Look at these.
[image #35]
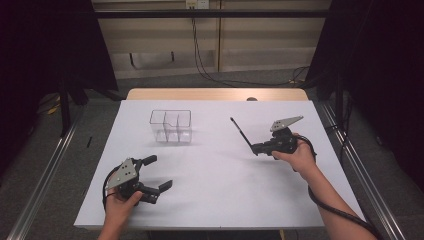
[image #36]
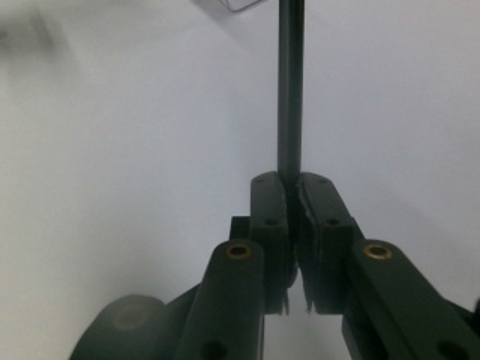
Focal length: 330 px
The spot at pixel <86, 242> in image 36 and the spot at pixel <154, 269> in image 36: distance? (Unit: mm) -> 48mm
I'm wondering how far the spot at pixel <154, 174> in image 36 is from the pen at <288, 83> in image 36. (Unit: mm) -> 137mm
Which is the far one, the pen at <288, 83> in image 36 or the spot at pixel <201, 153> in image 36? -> The spot at pixel <201, 153> in image 36
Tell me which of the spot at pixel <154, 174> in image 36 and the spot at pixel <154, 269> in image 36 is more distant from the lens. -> The spot at pixel <154, 174> in image 36
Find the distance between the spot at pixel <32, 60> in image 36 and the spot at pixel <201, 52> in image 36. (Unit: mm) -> 169mm
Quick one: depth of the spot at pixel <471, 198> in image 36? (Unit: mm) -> 141mm
